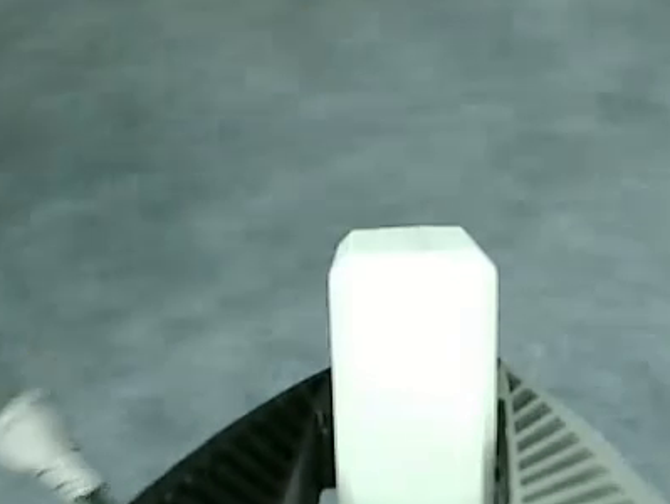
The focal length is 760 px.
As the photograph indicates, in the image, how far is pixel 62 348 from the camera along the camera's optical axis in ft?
0.794

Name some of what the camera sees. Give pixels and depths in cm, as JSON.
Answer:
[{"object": "white block", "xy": [413, 299], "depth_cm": 10.2}]

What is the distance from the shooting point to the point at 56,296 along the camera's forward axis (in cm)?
23.8

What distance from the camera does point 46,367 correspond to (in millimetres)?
245

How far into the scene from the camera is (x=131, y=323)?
23.5 cm

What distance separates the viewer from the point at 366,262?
103 mm

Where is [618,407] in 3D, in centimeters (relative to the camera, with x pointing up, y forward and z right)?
(-4.4, 20.9, 8.0)

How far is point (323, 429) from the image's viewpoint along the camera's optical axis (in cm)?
11.9

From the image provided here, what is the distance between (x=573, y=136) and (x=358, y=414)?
0.115 metres

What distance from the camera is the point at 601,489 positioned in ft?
0.309

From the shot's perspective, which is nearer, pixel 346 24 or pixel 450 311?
pixel 450 311

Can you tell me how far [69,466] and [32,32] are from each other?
5.33 inches

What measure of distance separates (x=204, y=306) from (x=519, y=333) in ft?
0.304

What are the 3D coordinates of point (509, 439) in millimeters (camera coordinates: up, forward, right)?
(-27, 106, 25)

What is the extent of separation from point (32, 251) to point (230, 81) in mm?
82

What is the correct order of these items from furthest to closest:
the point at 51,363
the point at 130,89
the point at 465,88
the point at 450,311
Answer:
the point at 51,363 > the point at 130,89 > the point at 465,88 > the point at 450,311

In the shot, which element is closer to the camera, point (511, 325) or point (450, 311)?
point (450, 311)

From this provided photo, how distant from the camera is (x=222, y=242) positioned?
22.1 centimetres
